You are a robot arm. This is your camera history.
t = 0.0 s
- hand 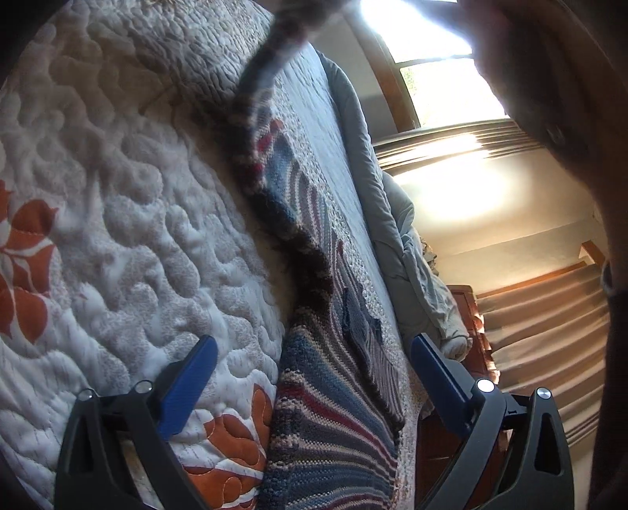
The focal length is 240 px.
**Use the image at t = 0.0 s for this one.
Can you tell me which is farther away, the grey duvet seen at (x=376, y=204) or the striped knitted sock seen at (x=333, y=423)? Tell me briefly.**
I think the grey duvet.

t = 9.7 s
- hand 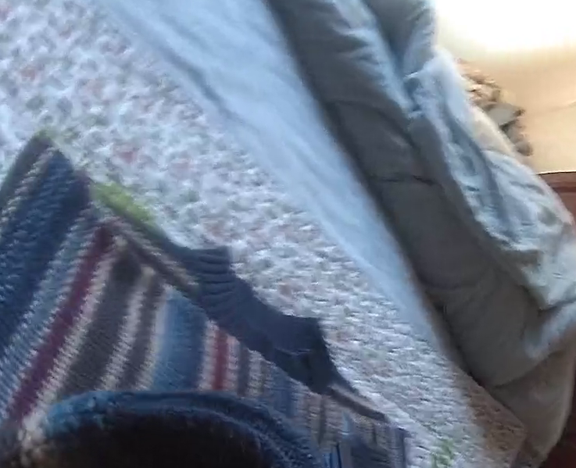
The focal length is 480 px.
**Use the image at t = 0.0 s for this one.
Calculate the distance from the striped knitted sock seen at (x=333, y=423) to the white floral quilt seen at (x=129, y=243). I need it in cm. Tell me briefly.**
Best guess: 23 centimeters.

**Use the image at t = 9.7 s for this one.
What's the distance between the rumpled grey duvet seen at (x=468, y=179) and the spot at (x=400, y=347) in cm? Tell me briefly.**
roughly 37 centimeters

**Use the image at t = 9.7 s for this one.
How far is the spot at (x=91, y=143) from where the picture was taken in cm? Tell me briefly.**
It's 31 centimeters away.

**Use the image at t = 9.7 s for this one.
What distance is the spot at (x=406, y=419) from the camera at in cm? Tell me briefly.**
I'd estimate 58 centimeters.

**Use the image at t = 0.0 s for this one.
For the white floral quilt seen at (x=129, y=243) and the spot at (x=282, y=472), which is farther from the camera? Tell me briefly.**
The spot at (x=282, y=472), it's more distant.

